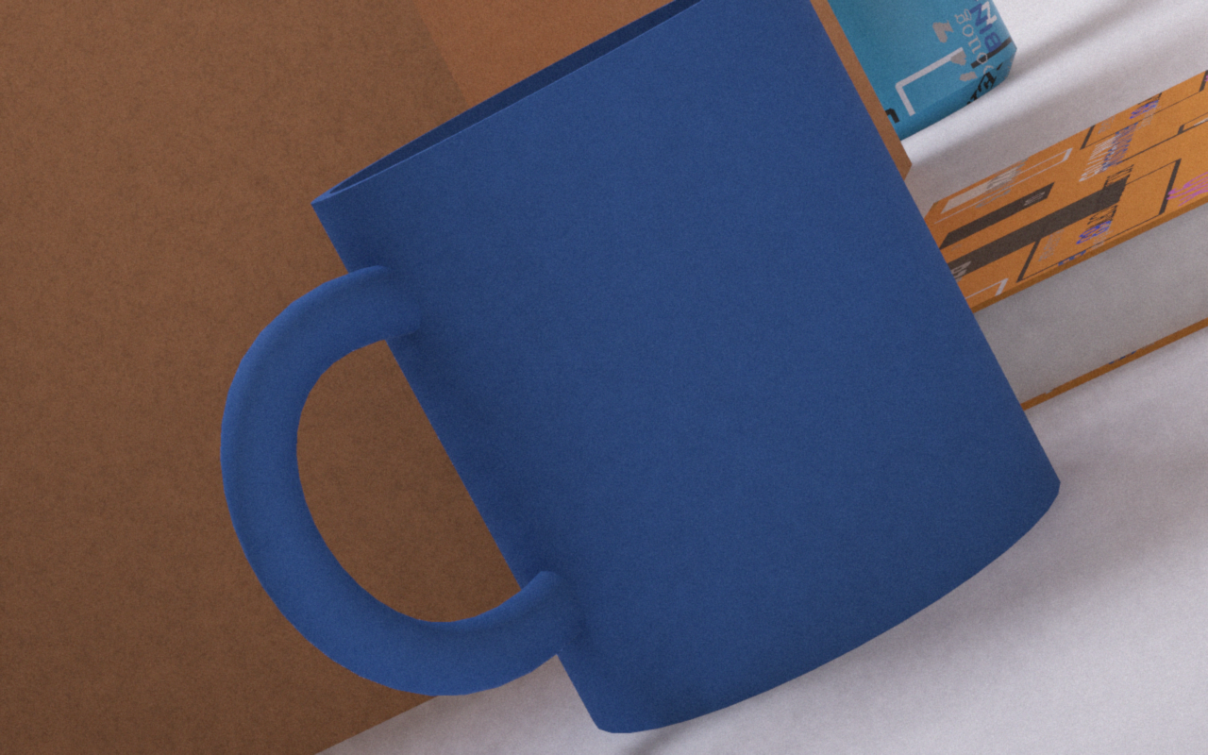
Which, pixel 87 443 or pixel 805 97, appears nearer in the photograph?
pixel 805 97

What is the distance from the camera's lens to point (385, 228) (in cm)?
44.0

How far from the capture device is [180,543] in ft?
1.80

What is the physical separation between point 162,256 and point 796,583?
150 millimetres

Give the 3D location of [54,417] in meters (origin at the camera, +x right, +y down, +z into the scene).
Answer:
(-0.091, 0.007, 0.548)

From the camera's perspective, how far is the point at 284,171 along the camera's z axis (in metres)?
0.53

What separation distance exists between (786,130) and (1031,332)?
0.329ft

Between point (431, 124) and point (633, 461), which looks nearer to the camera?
point (633, 461)

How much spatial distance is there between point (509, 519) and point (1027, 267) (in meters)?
0.12

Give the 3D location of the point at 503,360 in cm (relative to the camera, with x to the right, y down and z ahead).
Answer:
(-1.3, -0.2, 43.7)

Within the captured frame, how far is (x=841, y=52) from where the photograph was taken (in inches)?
35.18

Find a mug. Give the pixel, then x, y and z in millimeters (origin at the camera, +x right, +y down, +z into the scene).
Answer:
[652, 377], at (6, 0, 431)

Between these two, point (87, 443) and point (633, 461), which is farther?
point (87, 443)

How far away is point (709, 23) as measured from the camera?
0.43 metres

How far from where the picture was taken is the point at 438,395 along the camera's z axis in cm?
45.1

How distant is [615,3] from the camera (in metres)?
0.66

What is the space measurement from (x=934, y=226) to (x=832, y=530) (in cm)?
20.7

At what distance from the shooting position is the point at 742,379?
0.43 metres
